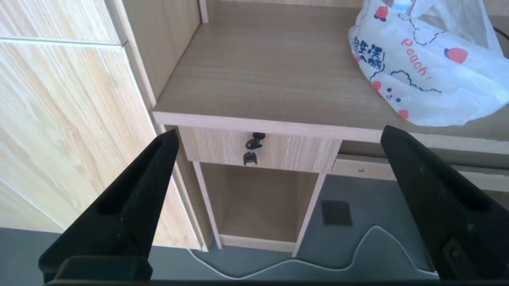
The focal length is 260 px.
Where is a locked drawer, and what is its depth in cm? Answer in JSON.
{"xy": [289, 152], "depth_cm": 48.9}
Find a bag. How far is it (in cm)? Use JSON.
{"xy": [433, 66], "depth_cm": 39.1}
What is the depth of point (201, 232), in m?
0.837
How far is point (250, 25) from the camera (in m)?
0.617
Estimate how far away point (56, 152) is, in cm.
53.4
